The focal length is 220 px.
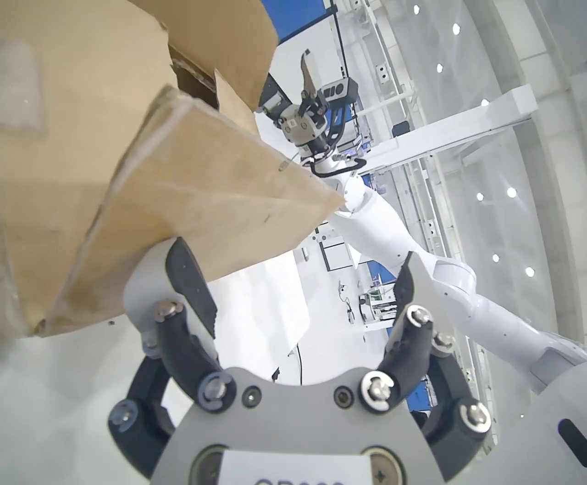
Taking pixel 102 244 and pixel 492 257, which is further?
pixel 492 257

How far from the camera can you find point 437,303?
0.291 feet

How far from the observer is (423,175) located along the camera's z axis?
607.4 centimetres

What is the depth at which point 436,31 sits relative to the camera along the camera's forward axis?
4.777 m

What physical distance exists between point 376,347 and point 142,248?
18.129 ft

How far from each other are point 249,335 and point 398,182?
6926mm

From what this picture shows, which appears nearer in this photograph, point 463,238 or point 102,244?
point 102,244

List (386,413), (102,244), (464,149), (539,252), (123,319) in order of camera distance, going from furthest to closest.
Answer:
1. (464,149)
2. (539,252)
3. (123,319)
4. (102,244)
5. (386,413)

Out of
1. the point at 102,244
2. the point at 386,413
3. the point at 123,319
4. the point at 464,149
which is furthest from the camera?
the point at 464,149

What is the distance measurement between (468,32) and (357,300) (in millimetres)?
6203

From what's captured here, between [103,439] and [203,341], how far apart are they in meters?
0.263

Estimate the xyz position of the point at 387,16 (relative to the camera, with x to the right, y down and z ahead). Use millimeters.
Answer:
(2107, -5452, 4865)

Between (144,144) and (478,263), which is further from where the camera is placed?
(478,263)

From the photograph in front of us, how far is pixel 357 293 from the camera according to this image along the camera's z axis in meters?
4.793

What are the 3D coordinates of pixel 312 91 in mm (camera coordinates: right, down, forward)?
(18, -210, 299)

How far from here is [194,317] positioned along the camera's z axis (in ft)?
0.274

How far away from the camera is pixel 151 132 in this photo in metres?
0.060

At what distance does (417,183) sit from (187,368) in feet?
23.752

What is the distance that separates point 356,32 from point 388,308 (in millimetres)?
6247

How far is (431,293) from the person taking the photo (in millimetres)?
93

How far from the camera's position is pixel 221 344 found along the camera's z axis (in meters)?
0.391

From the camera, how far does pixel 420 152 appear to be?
16.472ft

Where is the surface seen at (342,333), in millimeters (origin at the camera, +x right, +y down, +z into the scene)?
(672, 1386, 3346)
